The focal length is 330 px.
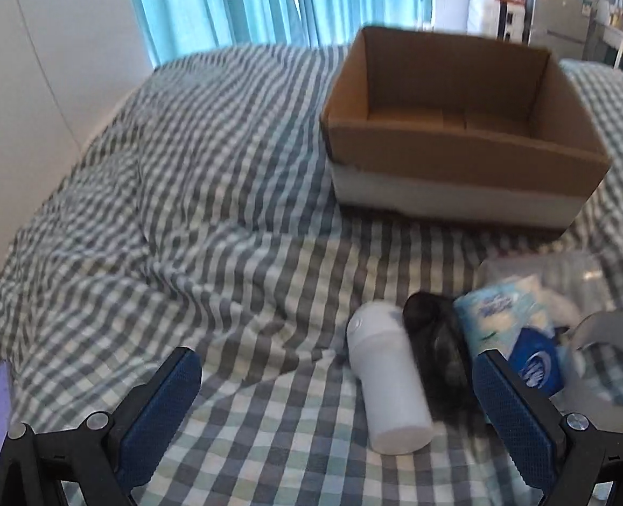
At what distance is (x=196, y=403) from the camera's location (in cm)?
15.7

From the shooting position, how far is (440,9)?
1.594 m

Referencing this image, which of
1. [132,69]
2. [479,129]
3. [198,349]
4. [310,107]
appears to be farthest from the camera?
[132,69]

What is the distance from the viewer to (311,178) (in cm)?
30.1

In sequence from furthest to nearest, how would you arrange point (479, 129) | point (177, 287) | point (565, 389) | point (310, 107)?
point (310, 107), point (479, 129), point (177, 287), point (565, 389)

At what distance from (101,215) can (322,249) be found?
27.4cm

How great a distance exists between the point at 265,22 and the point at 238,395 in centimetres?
177.8

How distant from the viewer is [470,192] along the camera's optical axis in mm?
217

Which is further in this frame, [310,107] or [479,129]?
[310,107]

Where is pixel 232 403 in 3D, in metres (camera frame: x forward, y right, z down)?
(0.159, -0.042, 0.079)

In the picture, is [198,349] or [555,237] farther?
[555,237]

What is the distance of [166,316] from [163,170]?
0.642 feet

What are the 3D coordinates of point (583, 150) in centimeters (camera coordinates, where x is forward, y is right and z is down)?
(19.2, 21.8, -8.5)

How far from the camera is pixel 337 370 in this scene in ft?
0.610

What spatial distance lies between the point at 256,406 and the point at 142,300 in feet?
0.456

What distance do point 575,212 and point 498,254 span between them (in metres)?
0.078

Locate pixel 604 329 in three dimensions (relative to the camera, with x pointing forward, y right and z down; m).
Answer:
(0.150, 0.191, 0.050)

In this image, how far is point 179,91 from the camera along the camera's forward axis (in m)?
0.440

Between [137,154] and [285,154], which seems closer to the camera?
[285,154]

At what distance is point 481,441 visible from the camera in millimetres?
149

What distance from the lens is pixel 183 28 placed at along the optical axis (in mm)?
892

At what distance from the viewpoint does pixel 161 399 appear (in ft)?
0.255

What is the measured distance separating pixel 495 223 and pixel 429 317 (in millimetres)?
123
